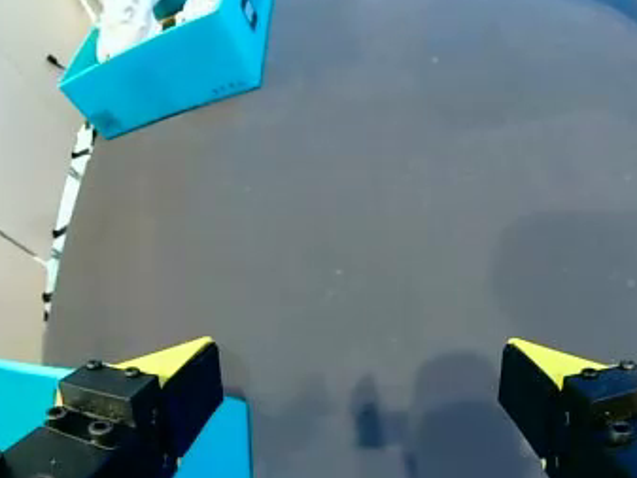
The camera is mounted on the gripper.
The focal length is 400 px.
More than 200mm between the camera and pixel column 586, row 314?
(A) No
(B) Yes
B
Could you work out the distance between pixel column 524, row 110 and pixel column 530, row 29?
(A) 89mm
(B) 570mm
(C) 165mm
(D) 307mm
C
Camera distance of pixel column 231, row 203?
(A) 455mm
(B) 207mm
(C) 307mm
A
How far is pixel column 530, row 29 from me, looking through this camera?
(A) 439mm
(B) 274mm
A
